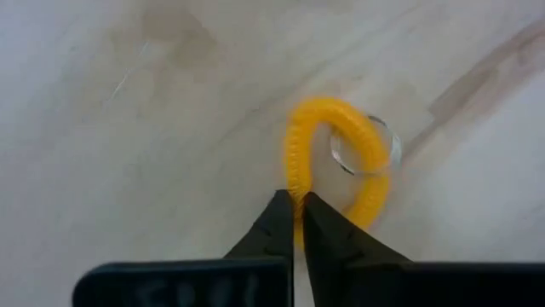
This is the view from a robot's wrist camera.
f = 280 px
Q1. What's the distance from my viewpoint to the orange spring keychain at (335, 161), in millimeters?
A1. The depth is 115 mm.

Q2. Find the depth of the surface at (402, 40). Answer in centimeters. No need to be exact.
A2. Roughly 11 cm.

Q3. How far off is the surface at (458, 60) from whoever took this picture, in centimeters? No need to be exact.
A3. It's about 11 cm away.

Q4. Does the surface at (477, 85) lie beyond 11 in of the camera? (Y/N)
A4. N

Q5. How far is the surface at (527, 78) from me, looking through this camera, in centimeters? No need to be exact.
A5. Depth: 12 cm.

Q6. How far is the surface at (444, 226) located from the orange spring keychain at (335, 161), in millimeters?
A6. My estimate is 64 mm.

